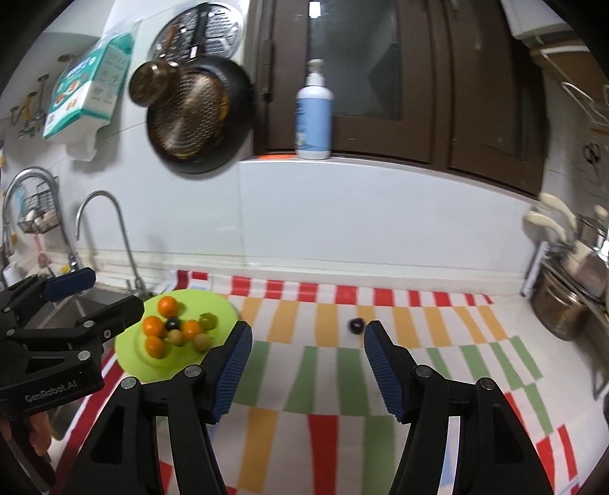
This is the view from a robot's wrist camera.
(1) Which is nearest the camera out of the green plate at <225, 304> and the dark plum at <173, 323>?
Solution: the dark plum
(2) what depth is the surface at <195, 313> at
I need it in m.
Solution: approximately 0.377 meters
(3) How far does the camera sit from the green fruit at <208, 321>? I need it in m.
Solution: approximately 0.340 meters
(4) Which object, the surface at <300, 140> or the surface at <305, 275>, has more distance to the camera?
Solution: the surface at <305, 275>
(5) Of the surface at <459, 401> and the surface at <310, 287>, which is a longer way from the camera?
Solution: the surface at <310, 287>
